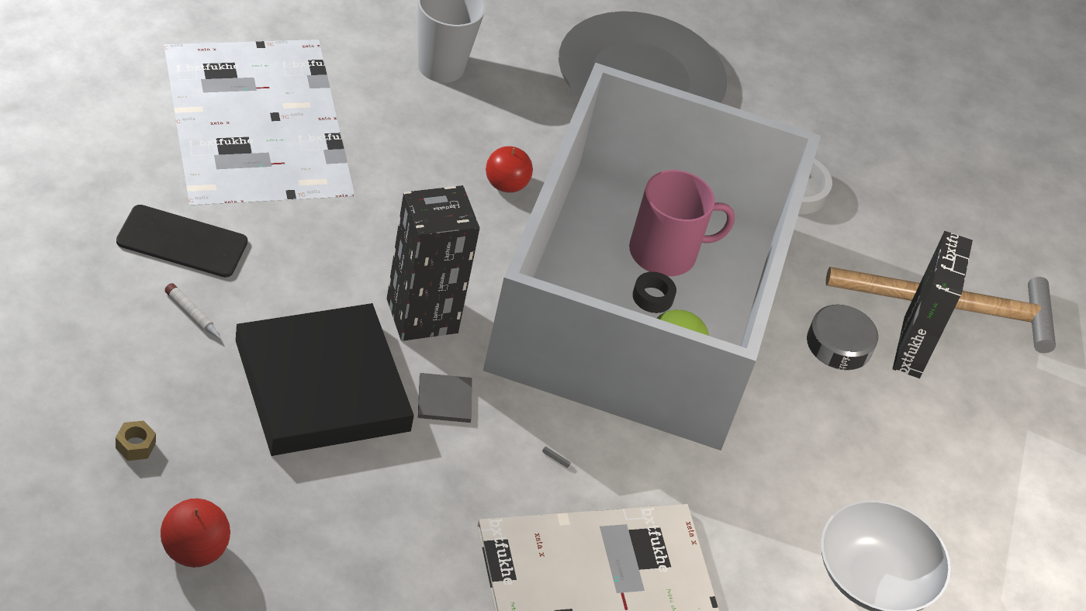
1. More than 0.05m wide: is that true of the tile at 444,398? (yes/no)
Yes.
2. width check, the sheet of paper at 256,122 vs 0.1m: is it wider
(yes/no)
Yes.
3. gripper aperture needed for the box at 432,262? No need to be exact. Tell me briefly.
The box at 432,262 is roughly 0.1m across.
